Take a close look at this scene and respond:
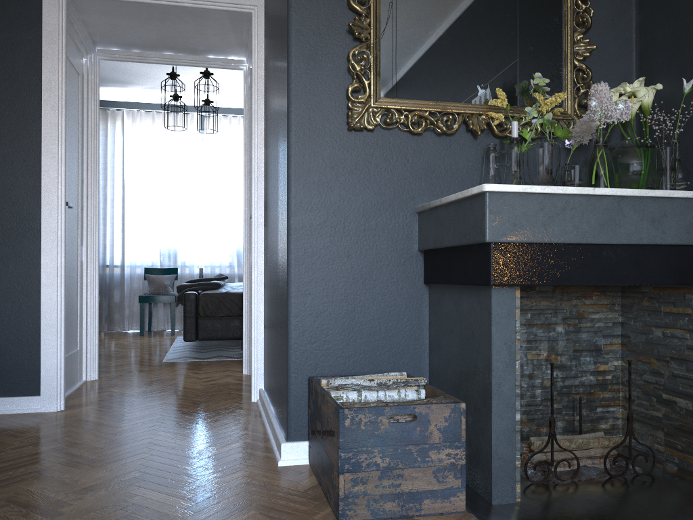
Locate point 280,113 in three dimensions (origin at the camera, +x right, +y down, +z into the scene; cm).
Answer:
(-28, -65, 250)

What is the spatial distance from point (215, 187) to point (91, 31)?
3.99 metres

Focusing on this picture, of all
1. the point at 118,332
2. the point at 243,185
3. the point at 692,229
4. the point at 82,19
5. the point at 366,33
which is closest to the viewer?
the point at 692,229

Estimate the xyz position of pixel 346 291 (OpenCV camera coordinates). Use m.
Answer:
(0.00, 0.08, 2.30)

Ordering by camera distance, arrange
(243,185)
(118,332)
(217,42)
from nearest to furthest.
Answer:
1. (217,42)
2. (243,185)
3. (118,332)

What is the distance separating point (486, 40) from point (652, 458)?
1.75 metres

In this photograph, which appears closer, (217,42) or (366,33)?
(366,33)

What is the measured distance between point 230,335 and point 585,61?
3.48 meters

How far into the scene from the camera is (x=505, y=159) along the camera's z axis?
2.44 m

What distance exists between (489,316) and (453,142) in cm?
86

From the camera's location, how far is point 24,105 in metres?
3.10

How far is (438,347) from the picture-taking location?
226 centimetres

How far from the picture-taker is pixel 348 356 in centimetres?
230

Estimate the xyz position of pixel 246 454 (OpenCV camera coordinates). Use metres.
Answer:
(-0.39, 0.72, 2.35)

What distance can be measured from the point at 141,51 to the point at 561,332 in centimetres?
331

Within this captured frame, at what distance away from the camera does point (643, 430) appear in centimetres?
237

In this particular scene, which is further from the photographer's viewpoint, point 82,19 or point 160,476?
point 82,19

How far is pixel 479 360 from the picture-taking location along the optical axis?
1.91 metres

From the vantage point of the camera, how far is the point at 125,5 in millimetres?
3393

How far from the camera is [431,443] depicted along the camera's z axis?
5.72 ft

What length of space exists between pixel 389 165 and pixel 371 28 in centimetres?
52

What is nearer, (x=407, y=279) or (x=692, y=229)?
(x=692, y=229)

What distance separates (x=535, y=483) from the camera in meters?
2.01
